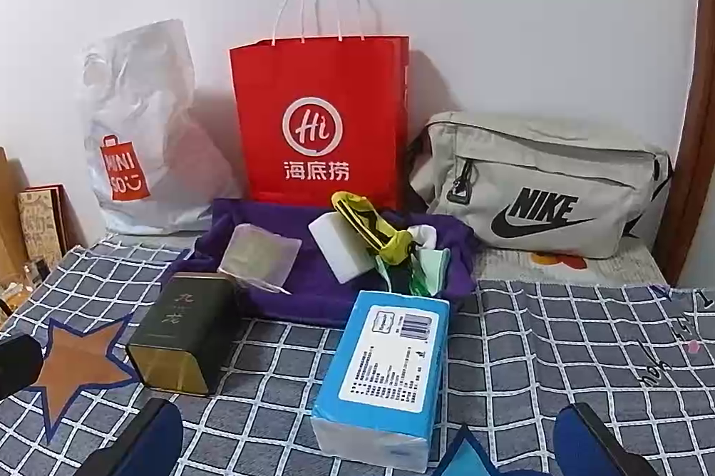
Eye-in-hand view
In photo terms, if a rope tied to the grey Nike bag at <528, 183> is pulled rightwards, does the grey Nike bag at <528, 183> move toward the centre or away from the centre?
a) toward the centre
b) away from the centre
b) away from the centre
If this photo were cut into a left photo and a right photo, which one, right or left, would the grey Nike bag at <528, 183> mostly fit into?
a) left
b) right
b) right
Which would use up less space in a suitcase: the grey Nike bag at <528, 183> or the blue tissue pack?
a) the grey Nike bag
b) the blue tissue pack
b) the blue tissue pack
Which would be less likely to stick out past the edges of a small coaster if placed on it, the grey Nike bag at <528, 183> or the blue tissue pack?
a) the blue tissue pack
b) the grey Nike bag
a) the blue tissue pack
